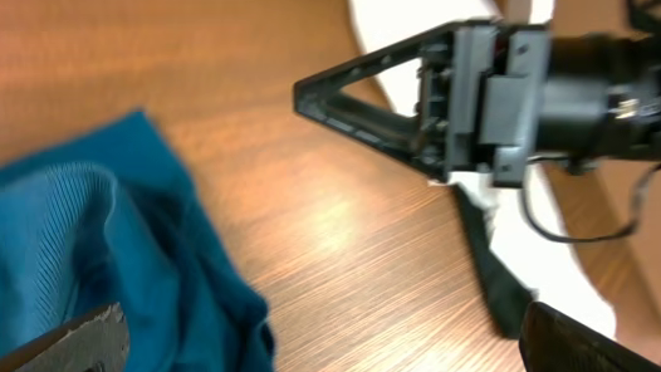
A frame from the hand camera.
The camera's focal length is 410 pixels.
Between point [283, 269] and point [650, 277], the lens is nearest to point [283, 269].
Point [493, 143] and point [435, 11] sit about 45.4 cm from each other.
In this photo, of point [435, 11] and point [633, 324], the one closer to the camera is point [435, 11].
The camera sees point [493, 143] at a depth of 16.2 cm.
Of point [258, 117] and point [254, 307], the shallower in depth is point [254, 307].
